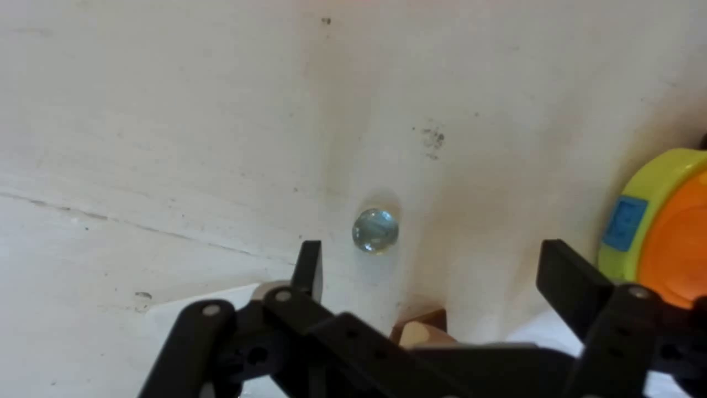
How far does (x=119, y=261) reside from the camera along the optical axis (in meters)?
0.167

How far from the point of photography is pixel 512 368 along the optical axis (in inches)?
3.50

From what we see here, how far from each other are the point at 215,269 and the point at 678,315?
0.527 feet

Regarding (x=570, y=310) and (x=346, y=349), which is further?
(x=570, y=310)

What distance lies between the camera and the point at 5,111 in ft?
0.486

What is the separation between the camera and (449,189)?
0.568 ft

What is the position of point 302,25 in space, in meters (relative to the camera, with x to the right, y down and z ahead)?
(-0.020, -0.066, 0.151)

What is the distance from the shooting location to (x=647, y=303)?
0.110 meters

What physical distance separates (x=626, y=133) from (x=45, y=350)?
0.876ft

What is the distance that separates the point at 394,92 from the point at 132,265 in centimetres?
12.8

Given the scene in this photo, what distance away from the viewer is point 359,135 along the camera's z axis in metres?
0.163

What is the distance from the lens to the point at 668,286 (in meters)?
0.155

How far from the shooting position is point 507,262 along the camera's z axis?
0.185m

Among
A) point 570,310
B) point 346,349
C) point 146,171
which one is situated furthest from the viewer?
point 146,171

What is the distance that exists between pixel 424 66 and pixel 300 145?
58 millimetres

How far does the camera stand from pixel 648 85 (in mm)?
171

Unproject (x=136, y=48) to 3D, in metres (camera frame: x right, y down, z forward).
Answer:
(-0.080, -0.056, 0.147)

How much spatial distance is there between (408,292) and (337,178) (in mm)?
62

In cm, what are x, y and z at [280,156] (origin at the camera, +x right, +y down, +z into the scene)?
(-3.0, -1.9, 16.2)

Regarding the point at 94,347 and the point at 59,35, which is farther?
the point at 94,347

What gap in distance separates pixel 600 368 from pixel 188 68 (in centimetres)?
15.5

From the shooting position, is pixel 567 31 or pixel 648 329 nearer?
pixel 648 329

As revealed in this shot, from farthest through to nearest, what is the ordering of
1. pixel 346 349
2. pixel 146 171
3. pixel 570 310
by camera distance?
pixel 146 171, pixel 570 310, pixel 346 349
